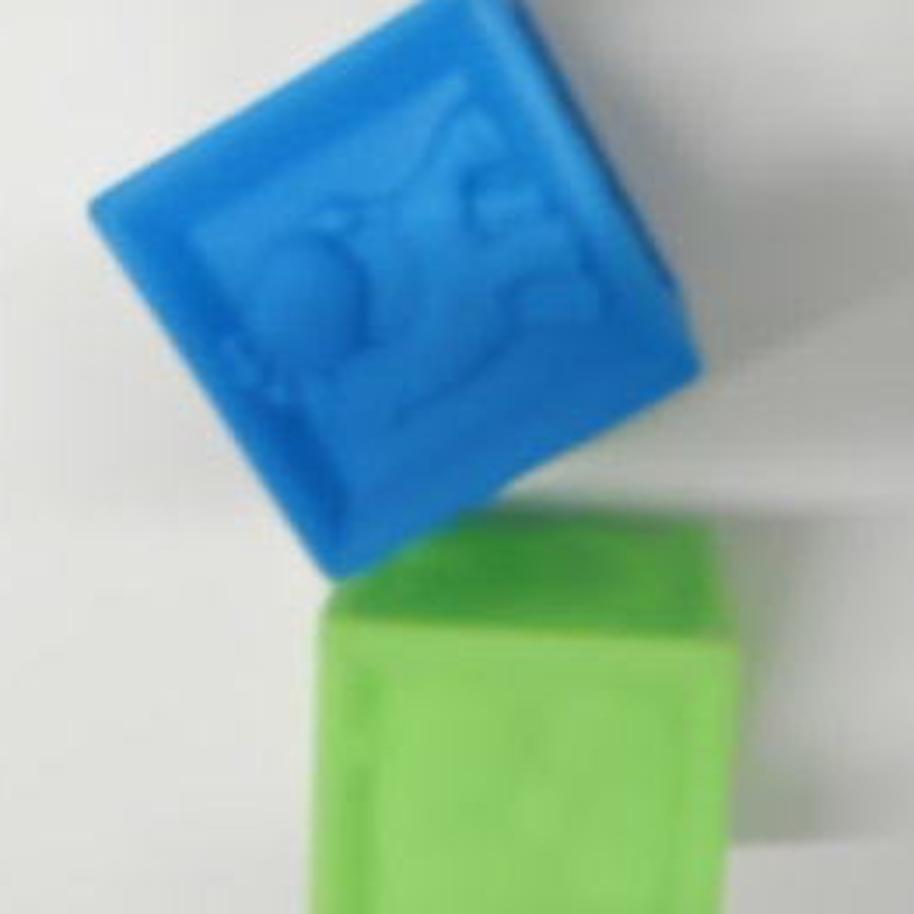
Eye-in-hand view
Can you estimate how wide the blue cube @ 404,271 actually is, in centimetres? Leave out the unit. 5.3
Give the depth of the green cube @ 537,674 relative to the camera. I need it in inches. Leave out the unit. 8.7
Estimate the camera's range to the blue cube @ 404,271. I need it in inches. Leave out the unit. 8.3
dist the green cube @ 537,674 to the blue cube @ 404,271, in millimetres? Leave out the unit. 52
